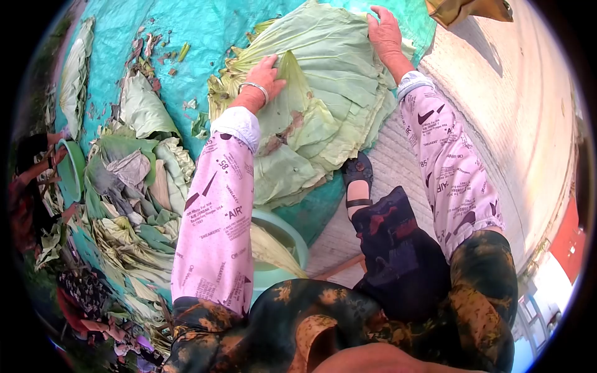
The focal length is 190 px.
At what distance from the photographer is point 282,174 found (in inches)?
18.63

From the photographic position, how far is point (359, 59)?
1.167 ft

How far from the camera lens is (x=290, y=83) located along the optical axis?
38.3cm

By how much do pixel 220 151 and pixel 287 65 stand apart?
0.243 meters

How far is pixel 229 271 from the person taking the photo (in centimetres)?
18.7

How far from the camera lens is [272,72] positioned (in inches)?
12.77

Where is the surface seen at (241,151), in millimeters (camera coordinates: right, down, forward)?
(-83, -49, 263)

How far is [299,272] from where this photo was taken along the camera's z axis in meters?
0.554

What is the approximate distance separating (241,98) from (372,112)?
310 millimetres

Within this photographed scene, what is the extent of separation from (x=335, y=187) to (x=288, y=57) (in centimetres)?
37.3

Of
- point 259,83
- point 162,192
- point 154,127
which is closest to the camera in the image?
point 259,83

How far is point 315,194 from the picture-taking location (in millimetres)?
553

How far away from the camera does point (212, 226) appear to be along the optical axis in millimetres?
207

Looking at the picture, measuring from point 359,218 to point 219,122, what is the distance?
370 mm

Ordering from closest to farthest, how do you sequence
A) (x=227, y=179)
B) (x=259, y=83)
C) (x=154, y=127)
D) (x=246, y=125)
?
(x=227, y=179) < (x=246, y=125) < (x=259, y=83) < (x=154, y=127)

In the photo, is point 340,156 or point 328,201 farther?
point 328,201

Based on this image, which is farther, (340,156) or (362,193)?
(362,193)

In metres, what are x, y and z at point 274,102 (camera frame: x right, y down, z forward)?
(-0.054, -0.184, 0.391)

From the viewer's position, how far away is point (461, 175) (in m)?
0.176

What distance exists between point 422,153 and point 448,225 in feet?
0.463

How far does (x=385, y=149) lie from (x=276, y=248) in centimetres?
43.3

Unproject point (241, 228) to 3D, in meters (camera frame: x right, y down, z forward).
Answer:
(-0.070, 0.053, 0.222)

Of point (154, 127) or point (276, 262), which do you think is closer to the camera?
point (154, 127)
